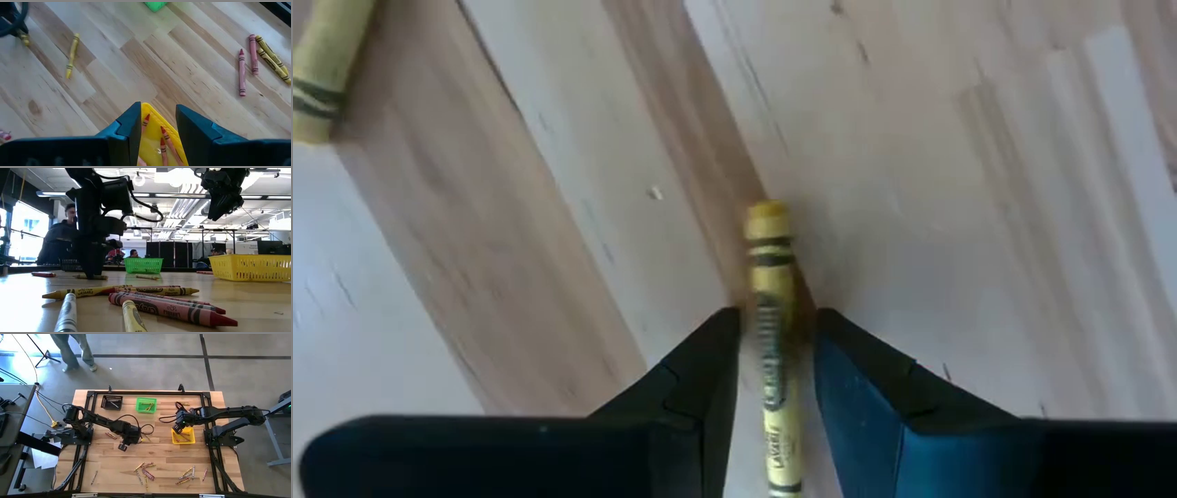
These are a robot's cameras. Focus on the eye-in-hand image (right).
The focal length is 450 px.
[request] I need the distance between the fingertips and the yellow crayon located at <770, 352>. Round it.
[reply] Approx. 1 cm.
